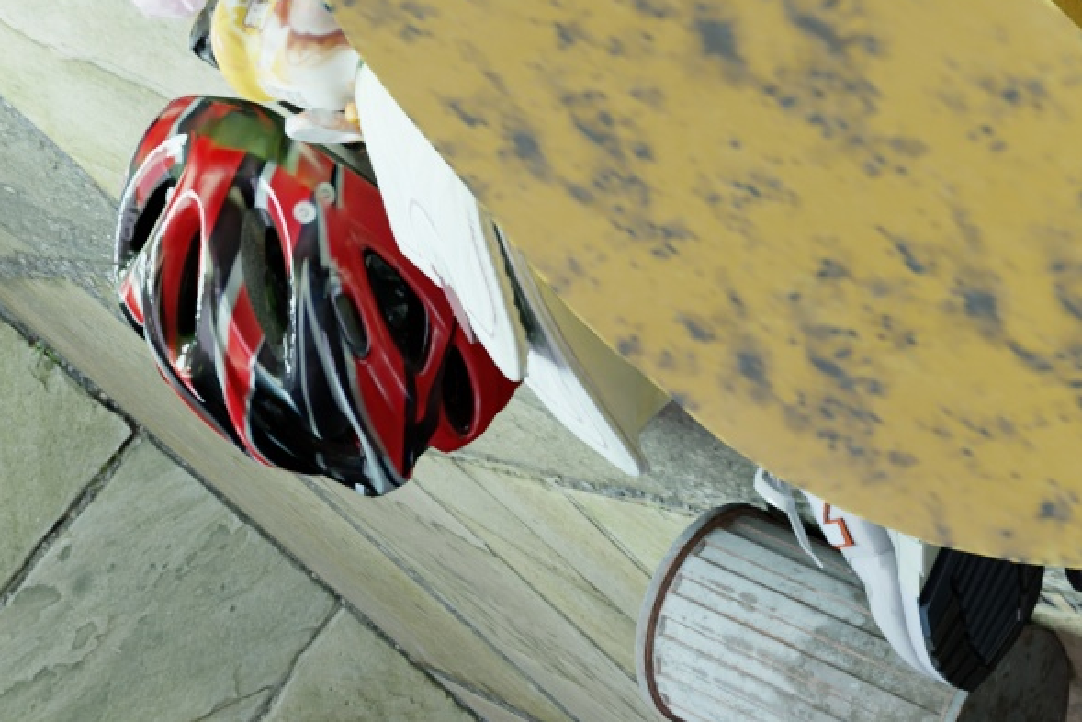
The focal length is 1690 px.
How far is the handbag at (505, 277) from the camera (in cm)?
61.6
